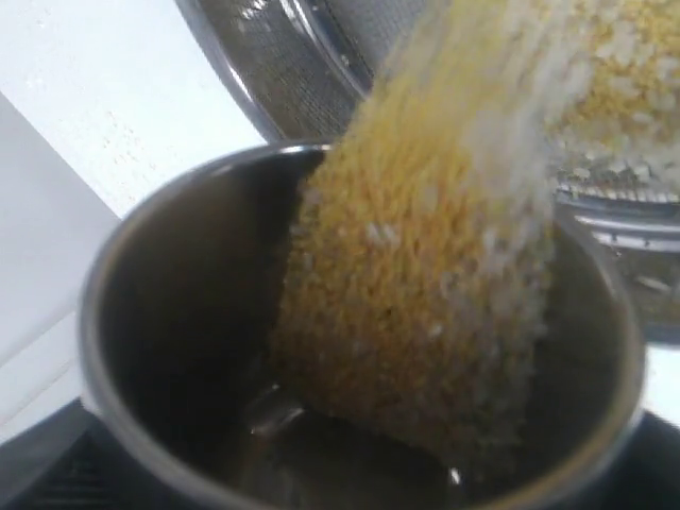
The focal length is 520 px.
### Does the camera see the small steel cup at [158, 318] at a greater distance than the sieve at [287, 74]?
nope

### Does the camera see the surface at [291, 198] at a greater distance than the surface at [121, 293]?
yep

### Does the camera see the surface at [330, 105] at a greater distance than the surface at [126, 303]?
yep

### Does the camera see the surface at [52, 84] at a greater distance than the surface at [154, 319]?
yep

